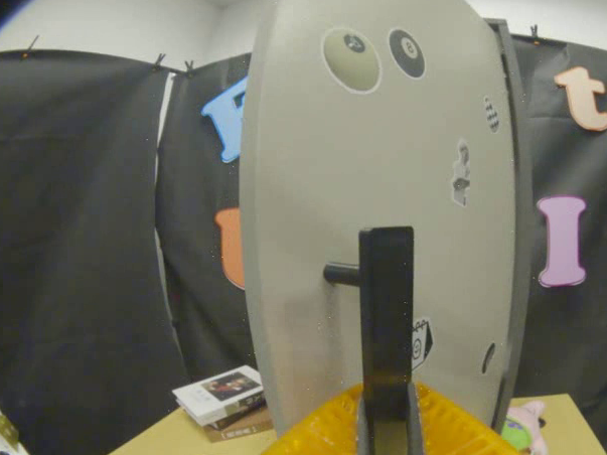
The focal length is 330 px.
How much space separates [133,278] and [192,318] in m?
0.29

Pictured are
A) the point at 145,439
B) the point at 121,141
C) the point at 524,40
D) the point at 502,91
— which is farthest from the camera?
the point at 121,141

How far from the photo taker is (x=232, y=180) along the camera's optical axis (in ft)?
3.74

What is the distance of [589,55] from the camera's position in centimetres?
69.3

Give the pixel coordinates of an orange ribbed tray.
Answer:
(324, 441)

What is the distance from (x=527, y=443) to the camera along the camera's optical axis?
16.22 inches

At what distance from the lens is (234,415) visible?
696 mm

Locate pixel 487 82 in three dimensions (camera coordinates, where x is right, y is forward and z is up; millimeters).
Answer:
(193, 301, 201)

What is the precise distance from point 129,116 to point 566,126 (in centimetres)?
157.1

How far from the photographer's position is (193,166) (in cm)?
120.3

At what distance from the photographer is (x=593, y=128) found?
2.306 ft

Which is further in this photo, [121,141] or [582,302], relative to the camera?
[121,141]

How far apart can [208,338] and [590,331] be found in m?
1.33

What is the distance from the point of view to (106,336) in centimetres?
101.2

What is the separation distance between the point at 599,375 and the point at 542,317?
39.2cm

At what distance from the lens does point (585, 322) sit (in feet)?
2.33

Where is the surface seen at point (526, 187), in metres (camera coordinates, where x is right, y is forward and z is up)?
(0.270, 0.339, 0.066)

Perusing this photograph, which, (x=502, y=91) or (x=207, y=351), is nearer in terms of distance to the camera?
(x=502, y=91)
